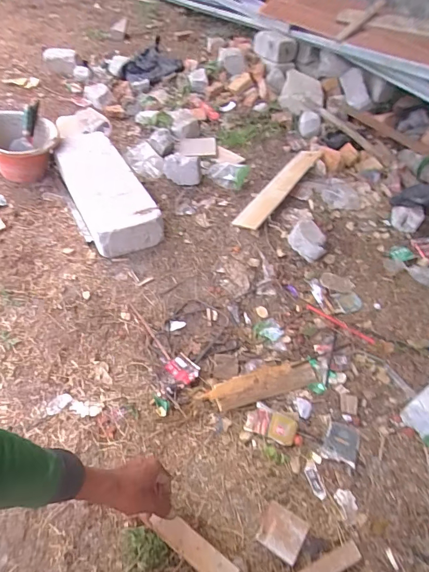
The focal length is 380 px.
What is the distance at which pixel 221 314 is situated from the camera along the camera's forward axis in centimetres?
101.5

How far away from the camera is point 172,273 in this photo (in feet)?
3.579

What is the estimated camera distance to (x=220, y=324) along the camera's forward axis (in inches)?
39.10

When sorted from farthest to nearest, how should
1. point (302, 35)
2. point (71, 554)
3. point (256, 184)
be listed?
point (302, 35)
point (256, 184)
point (71, 554)

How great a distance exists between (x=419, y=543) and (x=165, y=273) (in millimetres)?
813

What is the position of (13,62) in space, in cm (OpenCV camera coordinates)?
(-116.1, -129.3, 219.1)

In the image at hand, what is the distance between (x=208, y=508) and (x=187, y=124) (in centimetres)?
135.7

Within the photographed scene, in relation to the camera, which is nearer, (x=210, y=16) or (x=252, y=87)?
(x=252, y=87)

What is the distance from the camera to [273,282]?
3.575 ft

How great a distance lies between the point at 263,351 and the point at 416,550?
475mm

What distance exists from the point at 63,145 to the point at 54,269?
522 millimetres

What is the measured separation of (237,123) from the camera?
160.8 centimetres

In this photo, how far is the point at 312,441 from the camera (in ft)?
2.600

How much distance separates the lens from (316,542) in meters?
0.653

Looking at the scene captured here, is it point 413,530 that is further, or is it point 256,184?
point 256,184

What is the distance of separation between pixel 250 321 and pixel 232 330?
0.198 feet

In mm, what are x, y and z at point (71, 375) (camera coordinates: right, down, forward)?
(-325, 204, 866)

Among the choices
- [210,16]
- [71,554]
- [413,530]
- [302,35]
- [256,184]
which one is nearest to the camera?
[71,554]

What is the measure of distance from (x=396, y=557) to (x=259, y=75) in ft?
6.049

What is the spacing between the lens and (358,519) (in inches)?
27.01

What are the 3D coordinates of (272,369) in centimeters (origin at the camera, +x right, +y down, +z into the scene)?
(13.7, 19.6, 89.1)

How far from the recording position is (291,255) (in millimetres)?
1144

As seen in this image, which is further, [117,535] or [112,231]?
[112,231]
